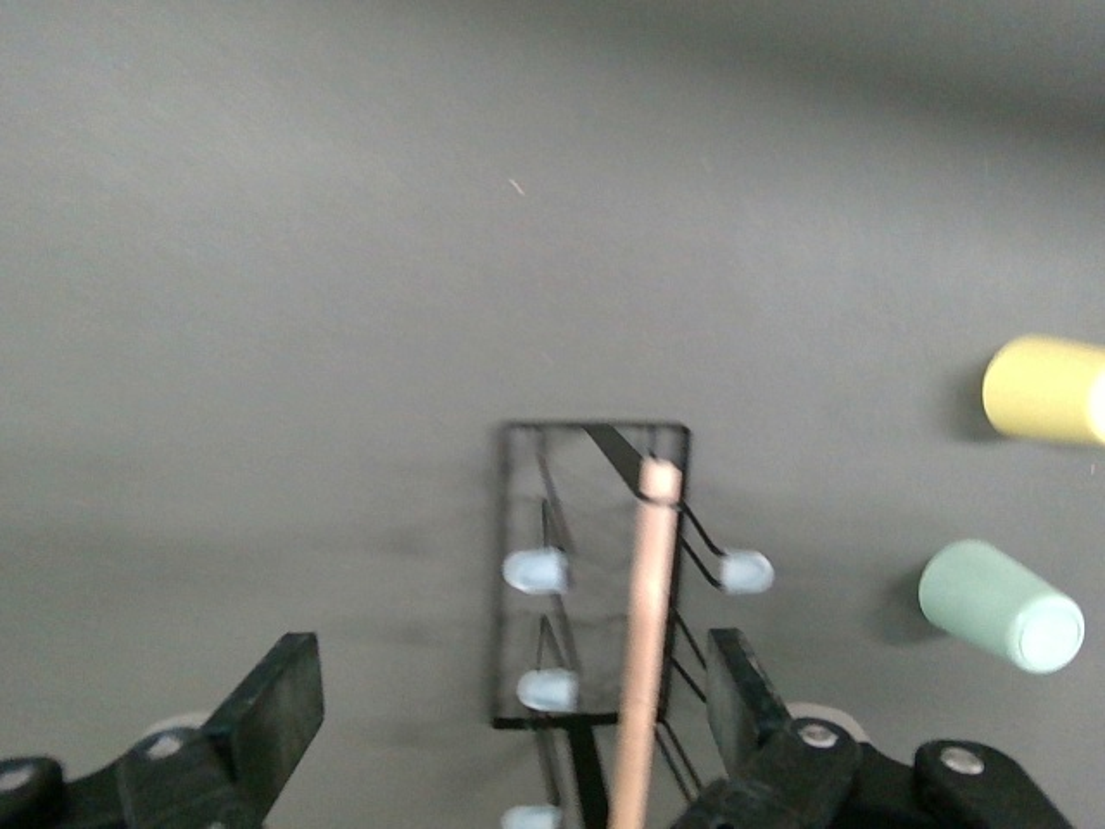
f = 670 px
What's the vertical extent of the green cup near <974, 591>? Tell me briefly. It's 94 millimeters tall.
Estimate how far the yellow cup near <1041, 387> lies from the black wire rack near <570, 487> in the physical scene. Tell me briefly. That's roughly 330 millimeters.
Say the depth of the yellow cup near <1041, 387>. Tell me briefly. About 453 millimeters.
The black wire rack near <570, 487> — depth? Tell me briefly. It's 476 millimeters away.
